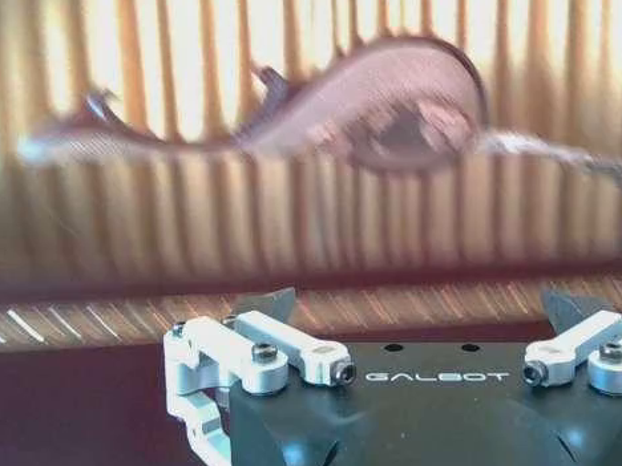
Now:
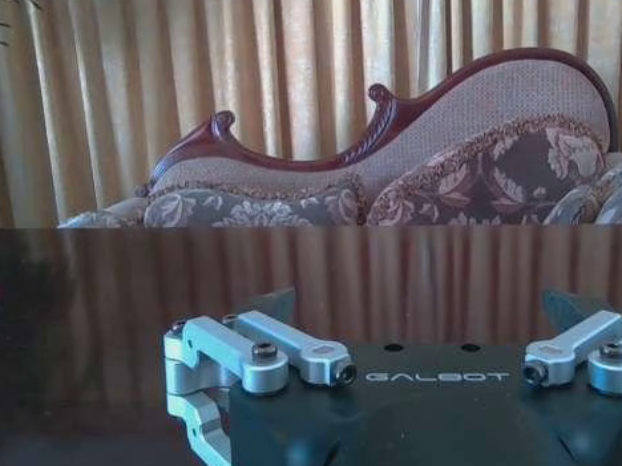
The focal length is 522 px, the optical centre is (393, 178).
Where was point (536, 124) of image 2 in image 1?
[414, 103]
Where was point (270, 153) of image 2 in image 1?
[158, 134]
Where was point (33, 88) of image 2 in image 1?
out of view
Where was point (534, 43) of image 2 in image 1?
[417, 32]
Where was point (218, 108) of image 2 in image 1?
[95, 88]
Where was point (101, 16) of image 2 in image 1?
out of view
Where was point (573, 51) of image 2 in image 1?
[454, 42]
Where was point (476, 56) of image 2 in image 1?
[362, 42]
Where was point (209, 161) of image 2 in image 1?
[91, 142]
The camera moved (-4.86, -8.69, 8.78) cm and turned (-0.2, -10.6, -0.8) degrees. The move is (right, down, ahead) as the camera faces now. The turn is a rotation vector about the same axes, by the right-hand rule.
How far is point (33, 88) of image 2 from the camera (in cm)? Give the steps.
Same point in image 1: out of view, so can't triangulate
Estimated depth ≈ 243.4 cm
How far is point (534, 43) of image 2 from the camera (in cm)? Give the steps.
Same point in image 1: (417, 32)
Lens distortion: small
Corrected for the turn = (417, 32) rotated by (0.2, 10.6, 0.8) degrees = (518, 27)
Disparity in x = 518 - 534 = -16 px
Pixels from centre = 518 - 393 = 125 px
Depth = (focal length · move right - pixels from centre · move ahead) / disparity = (522 · (-4.86) - 125 · 8.78) / (-16) = (-2536.92 - 1097.5) / (-16) = -3634.42 / (-16) = 227.2 cm
